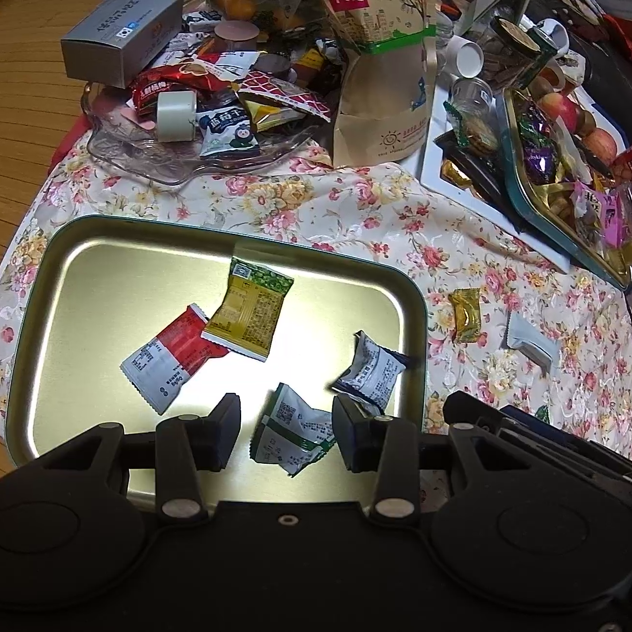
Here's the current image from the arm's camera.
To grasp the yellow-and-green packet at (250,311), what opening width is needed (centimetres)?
4.4 centimetres
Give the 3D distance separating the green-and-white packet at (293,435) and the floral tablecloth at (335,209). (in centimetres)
19.0 centimetres
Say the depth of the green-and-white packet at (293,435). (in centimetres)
25.0 centimetres
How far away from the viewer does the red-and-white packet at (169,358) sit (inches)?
9.9 inches
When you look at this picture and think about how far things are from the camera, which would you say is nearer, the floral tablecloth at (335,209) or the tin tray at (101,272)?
the tin tray
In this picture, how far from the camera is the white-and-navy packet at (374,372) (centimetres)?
26.4 centimetres
